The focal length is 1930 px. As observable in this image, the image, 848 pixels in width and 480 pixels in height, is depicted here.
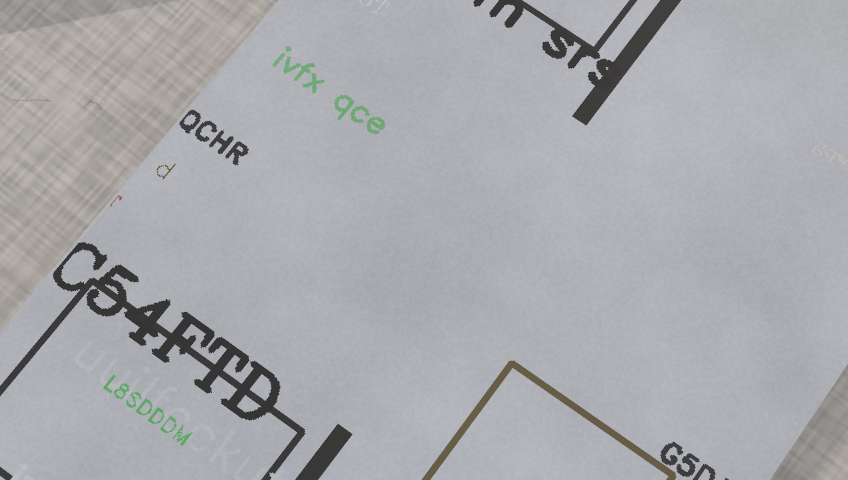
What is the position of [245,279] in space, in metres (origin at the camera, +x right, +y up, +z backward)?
(-0.037, -0.008, -0.402)

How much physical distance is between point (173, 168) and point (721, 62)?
0.121m

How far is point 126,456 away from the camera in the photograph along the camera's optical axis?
389mm

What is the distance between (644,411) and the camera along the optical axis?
394 mm

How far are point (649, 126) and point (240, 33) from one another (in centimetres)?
9.5

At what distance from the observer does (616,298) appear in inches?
15.85

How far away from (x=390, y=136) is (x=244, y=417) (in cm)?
6.9

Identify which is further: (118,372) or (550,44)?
(550,44)

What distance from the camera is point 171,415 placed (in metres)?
0.392

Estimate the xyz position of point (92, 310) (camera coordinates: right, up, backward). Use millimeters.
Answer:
(-69, -15, -399)

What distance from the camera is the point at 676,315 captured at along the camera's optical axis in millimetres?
402

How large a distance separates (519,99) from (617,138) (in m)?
0.023

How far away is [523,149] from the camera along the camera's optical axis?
41.3 centimetres

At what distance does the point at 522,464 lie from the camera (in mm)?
390

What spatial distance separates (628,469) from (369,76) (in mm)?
102

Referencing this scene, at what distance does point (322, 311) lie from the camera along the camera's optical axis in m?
0.400

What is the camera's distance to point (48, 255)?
417 mm

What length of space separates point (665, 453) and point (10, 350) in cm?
13.5

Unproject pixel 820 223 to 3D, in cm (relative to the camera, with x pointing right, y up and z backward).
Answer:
(8.4, 0.4, -40.9)
